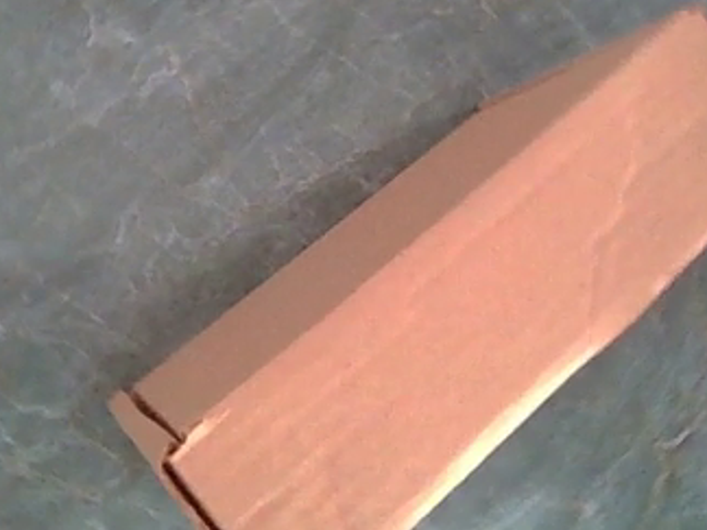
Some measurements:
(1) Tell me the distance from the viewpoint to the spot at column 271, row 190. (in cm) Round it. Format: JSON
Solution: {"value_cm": 26}
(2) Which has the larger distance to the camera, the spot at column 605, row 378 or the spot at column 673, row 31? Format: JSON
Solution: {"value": "spot at column 605, row 378"}
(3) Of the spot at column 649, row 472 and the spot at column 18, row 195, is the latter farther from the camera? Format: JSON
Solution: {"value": false}
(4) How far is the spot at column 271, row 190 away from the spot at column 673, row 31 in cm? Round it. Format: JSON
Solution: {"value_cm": 12}
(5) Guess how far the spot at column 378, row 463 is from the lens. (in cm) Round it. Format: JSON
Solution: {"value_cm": 16}
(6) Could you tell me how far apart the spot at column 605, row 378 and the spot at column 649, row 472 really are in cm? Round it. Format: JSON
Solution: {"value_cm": 3}
